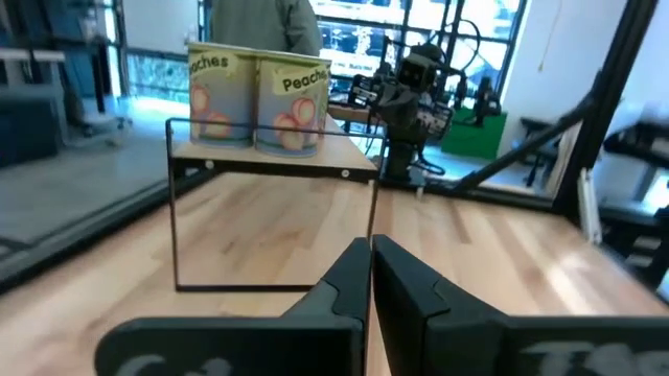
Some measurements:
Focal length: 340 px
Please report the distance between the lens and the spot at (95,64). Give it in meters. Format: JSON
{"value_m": 3.512}
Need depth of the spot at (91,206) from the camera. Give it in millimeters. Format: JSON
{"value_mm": 2095}
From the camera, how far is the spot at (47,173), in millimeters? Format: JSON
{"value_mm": 2466}
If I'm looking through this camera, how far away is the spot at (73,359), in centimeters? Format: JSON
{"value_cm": 26.4}
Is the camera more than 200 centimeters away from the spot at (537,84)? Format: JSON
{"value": true}
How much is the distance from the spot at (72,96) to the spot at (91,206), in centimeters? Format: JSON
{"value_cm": 189.2}
